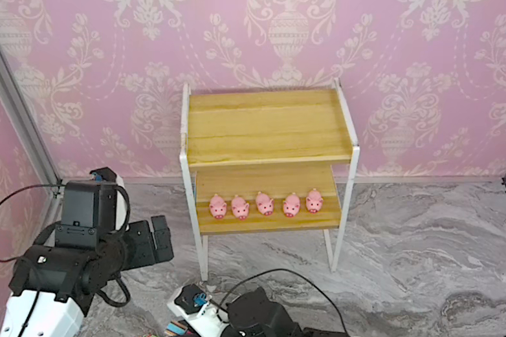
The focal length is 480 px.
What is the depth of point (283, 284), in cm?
104.7
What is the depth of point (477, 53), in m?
1.001
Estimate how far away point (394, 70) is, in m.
1.028
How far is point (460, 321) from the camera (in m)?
0.987
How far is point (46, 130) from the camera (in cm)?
115.9
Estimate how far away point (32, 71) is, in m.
1.033
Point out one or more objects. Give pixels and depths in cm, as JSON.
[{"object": "wooden two-tier shelf white frame", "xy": [253, 162], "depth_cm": 79.7}]
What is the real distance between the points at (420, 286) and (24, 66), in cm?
97.3
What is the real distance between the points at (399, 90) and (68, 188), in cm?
78.7
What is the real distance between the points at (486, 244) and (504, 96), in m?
0.337
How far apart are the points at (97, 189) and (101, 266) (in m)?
0.092
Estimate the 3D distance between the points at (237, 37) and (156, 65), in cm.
18.4
